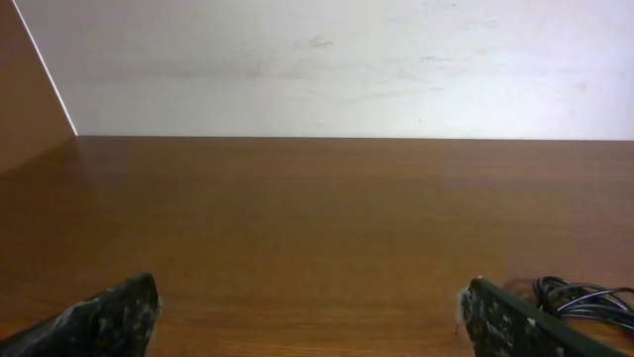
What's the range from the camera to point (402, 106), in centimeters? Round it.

Looks like 59 cm.

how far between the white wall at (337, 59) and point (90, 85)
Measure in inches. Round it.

Roughly 18 in.

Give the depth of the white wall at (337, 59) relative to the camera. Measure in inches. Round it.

The camera is 22 in from the white wall at (337, 59).

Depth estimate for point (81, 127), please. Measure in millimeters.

Looks like 647 mm.

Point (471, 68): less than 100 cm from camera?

Yes

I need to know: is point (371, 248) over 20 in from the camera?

No

